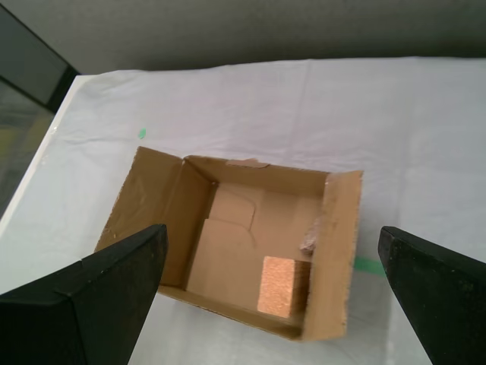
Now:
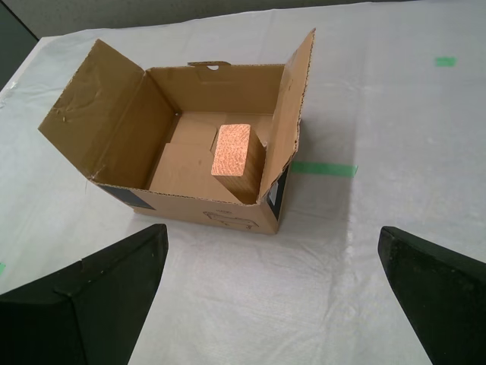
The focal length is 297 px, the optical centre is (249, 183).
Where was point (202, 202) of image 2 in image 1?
[248, 324]
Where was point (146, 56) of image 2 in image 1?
[179, 106]
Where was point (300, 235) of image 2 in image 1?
[340, 337]
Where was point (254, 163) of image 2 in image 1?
[297, 292]
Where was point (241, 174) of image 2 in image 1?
[286, 316]
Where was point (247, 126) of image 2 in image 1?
[292, 262]
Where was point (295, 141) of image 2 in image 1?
[343, 323]
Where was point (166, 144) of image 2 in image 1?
[205, 221]
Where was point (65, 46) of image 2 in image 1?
[99, 89]
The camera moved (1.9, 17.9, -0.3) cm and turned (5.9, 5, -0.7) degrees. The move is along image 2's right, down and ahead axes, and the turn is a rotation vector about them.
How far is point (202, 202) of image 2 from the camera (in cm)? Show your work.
Same point in image 1: (248, 324)
Lens distortion: small
With the camera's turn undone = (248, 324) rotated by (-5.9, -5, 0.7) degrees = (219, 364)
Disparity in y = 364 − 202 = 162 px
Pixels from centre = 364 − 183 = 181 px
Depth = (focal length × move down − pixels from centre × move ahead) / disparity = (297 × 17.9 − 181 × (-0.3)) / 162 = (5316.3 − (-54.3)) / 162 = 5370.6 / 162 = 33.2 cm
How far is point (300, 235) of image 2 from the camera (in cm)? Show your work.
Same point in image 1: (340, 337)
Lens distortion: small
With the camera's turn undone = (340, 337) rotated by (-5.9, -5, 0.7) degrees = (315, 375)
Disparity in y = 375 − 235 = 140 px
Pixels from centre = 375 − 183 = 192 px
Depth = (focal length × move down − pixels from centre × move ahead) / disparity = (297 × 17.9 − 192 × (-0.3)) / 140 = (5316.3 − (-57.6)) / 140 = 5373.9 / 140 = 38.4 cm
